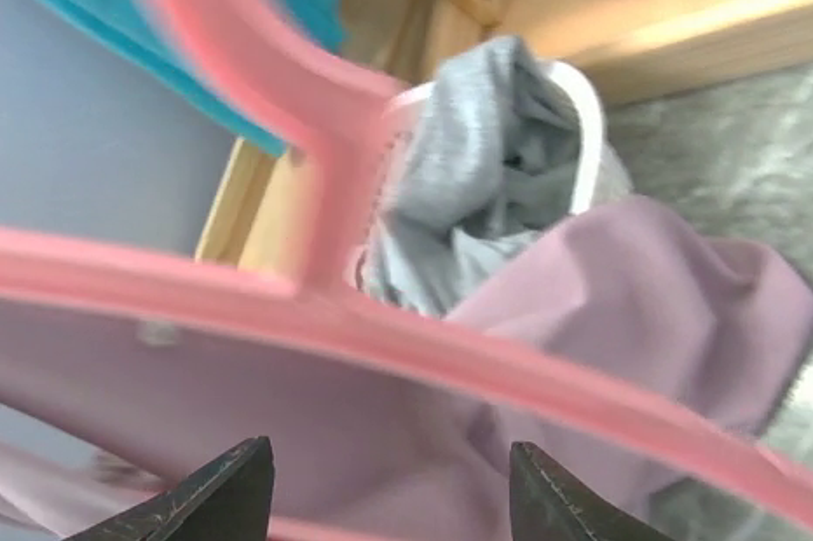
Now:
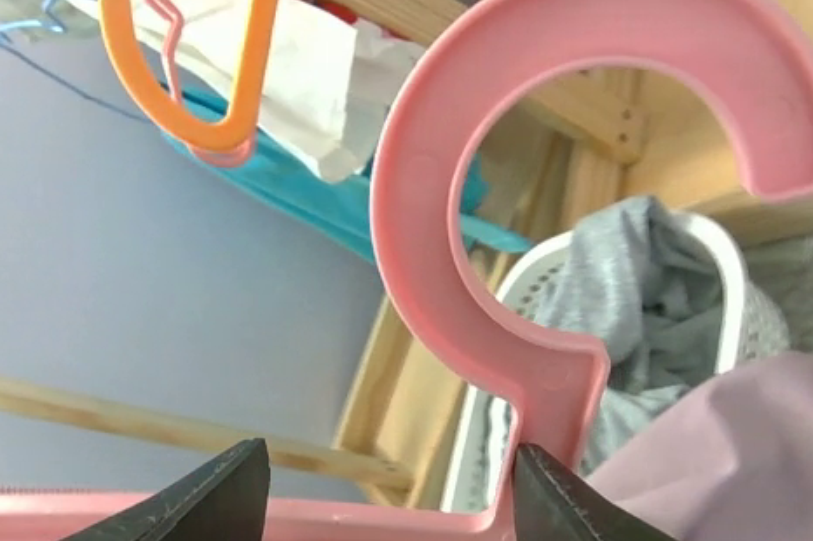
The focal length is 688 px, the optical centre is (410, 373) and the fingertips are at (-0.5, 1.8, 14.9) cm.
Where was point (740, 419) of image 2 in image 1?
[591, 258]
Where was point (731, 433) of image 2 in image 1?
[582, 270]
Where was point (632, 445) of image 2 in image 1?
[489, 284]
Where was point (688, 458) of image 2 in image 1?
[541, 292]
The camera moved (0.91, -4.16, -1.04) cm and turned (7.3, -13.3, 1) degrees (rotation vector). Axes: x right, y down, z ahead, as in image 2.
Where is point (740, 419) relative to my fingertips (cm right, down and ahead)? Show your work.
Match in image 1: (591, 258)
Lens distortion: small
With the camera's turn undone = (591, 258) rotated by (-7.3, 13.3, -1) degrees = (771, 336)
Disparity in y = 336 - 419 = -83 px
Pixels from centre = 336 - 373 = -37 px
Depth = (focal length * move down - pixels from centre * move ahead) / disparity = (688 * (-4.16) - (-37) * (-1.04)) / (-83) = (-2862.08 - 38.48) / (-83) = -2900.56 / (-83) = 34.9 cm
Right of the camera ~ 16.9 cm
Down from the camera ~ 2.4 cm
From the fingertips = (right, down, depth) - fingertips = (16.9, 2.4, 34.9) - (-0.5, 1.8, 14.9) = (17.4, 0.6, 20.0) cm
Between the fingers? no
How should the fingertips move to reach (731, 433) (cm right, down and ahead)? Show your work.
Match in image 1: (582, 270)
Lens distortion: small
With the camera's turn undone = (582, 270) rotated by (-7.3, 13.3, -1) degrees = (761, 349)
Disparity in y = 349 - 433 = -84 px
Pixels from centre = 349 - 373 = -24 px
Depth = (focal length * move down - pixels from centre * move ahead) / disparity = (688 * (-4.16) - (-24) * (-1.04)) / (-84) = (-2862.08 - 24.96) / (-84) = -2887.04 / (-84) = 34.4 cm
Right of the camera = (x - centre x) * depth / focal length = (731 - 410) * 34.4 / 688 = 16.1 cm
Down from the camera = (y - centre y) * depth / focal length = (433 - 373) * 34.4 / 688 = 3.0 cm
From the fingertips = (right, down, depth) - fingertips = (16.1, 3.0, 34.4) - (-0.5, 1.8, 14.9) = (16.6, 1.2, 19.5) cm
Between the fingers? no
